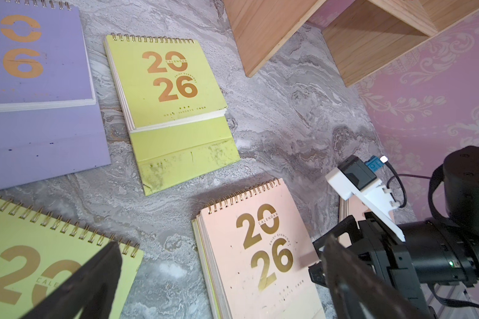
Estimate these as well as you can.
In standard image coordinates, is the x value of the yellow-green calendar located at (8, 252) greater than half the image width?
no
For someone standing in front of the camera and facing it, is the yellow-green calendar located at (8, 252) to their right or left?
right
